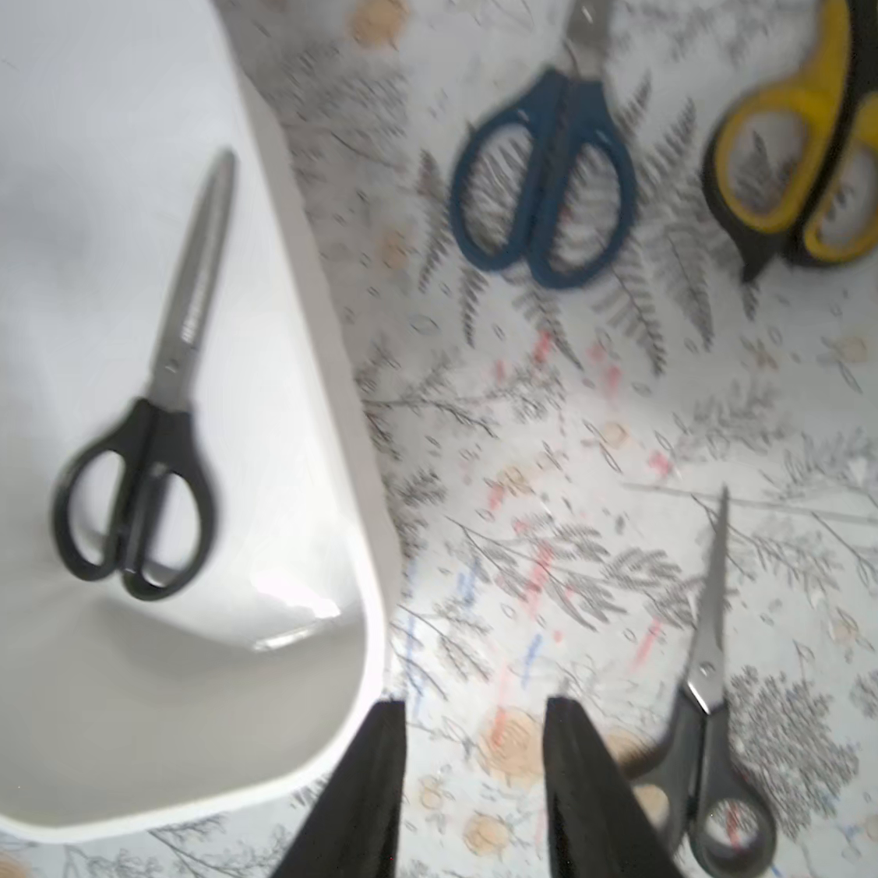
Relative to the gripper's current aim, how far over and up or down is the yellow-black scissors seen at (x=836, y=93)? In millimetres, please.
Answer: 119 millimetres to the right, 103 millimetres up
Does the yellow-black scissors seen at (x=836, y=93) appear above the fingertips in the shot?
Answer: yes
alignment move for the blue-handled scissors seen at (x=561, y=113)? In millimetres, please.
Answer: 30 millimetres to the right, 99 millimetres up
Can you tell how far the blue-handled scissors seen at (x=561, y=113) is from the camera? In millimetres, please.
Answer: 190 millimetres
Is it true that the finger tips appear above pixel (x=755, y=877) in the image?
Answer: yes
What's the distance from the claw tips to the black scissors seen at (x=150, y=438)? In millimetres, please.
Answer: 185 millimetres
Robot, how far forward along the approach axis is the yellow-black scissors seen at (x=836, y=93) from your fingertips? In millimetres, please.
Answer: 141 millimetres
